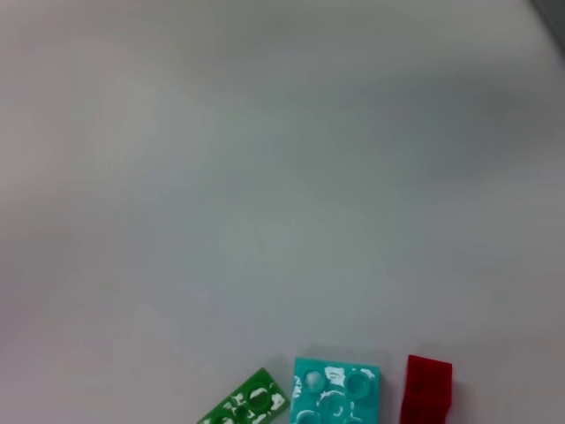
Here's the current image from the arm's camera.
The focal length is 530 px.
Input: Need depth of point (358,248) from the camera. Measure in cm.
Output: 21.9 centimetres
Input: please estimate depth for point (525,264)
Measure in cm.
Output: 21.0 centimetres
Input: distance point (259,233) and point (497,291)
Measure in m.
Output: 0.097 metres
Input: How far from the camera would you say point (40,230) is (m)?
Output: 0.239 metres
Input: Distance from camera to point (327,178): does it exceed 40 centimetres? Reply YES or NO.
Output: NO
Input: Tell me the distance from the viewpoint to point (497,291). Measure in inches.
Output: 8.1 inches
